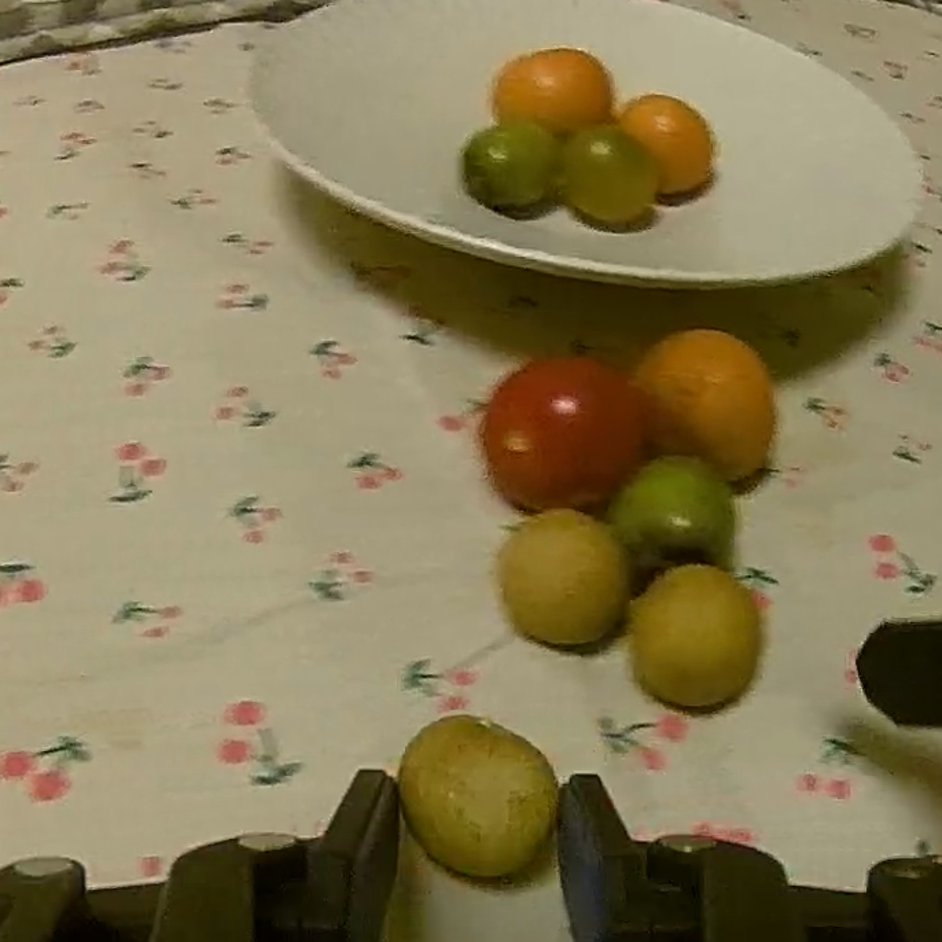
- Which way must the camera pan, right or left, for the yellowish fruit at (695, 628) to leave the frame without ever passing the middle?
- Left
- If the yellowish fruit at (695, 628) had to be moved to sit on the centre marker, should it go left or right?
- Left
